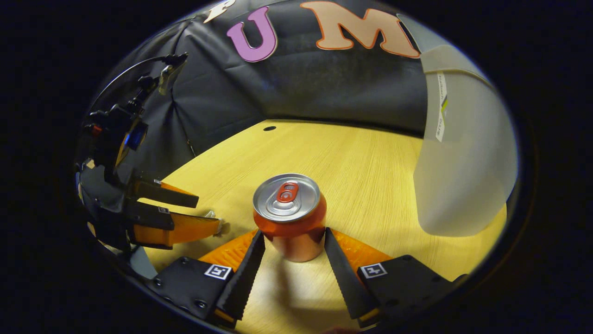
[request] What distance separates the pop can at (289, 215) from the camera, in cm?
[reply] 9.7 centimetres.
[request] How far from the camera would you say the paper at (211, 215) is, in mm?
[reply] 213 millimetres.
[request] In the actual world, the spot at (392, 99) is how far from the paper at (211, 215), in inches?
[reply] 23.7 inches.
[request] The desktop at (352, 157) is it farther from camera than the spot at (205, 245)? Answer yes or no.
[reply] Yes.
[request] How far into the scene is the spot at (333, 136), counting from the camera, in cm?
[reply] 44.8 centimetres.
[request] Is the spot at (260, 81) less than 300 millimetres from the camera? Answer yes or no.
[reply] No.
